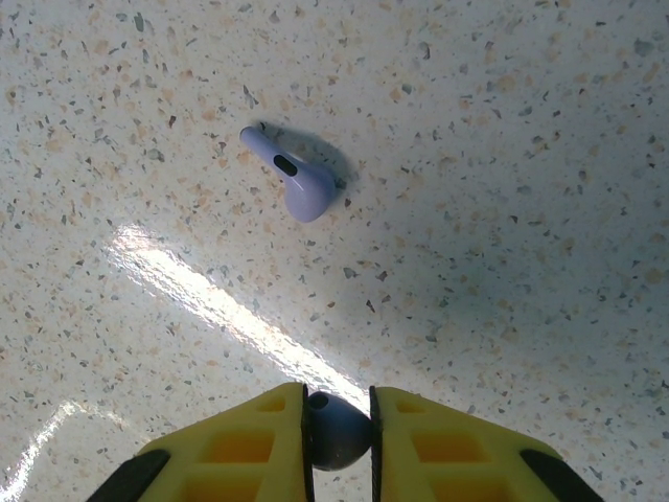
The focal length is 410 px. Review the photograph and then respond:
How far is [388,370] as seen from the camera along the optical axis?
0.129 metres

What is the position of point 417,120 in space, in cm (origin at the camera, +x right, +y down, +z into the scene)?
(2.3, -3.7, 11.3)

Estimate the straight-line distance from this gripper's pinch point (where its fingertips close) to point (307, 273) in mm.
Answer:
46

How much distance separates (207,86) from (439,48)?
0.067 meters

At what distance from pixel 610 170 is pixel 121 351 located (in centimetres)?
16.4

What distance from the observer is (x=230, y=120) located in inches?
4.80

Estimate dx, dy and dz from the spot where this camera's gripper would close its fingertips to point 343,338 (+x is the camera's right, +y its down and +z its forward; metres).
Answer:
(0.001, -0.008, 0.036)

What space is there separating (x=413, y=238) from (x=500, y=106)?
1.67 inches

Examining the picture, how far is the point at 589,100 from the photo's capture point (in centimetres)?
10.5

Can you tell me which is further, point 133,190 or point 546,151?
point 133,190

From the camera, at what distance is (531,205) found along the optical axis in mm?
112

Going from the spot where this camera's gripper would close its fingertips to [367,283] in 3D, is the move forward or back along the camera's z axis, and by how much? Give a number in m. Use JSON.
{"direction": "forward", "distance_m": 0.031}

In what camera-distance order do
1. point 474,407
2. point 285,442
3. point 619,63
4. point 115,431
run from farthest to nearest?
point 115,431 > point 474,407 > point 619,63 > point 285,442

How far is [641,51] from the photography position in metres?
0.101

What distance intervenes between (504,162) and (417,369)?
0.066 m

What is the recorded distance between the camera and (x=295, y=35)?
114 millimetres

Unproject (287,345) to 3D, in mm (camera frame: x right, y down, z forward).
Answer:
(-16, 29, 133)

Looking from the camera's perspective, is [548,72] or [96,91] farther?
[96,91]

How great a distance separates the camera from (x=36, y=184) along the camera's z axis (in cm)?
13.7

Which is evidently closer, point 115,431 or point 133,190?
point 133,190

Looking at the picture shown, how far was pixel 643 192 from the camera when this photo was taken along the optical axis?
107 millimetres

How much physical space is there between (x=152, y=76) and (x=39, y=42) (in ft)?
0.130

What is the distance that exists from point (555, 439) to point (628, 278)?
0.174 ft

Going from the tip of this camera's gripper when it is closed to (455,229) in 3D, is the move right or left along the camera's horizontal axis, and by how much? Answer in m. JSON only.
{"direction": "right", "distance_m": 0.033}

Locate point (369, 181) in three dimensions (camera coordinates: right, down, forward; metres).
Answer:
(0.010, -0.021, 0.118)

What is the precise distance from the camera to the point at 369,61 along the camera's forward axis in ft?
0.368

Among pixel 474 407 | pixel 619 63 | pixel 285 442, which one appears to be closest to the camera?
pixel 285 442
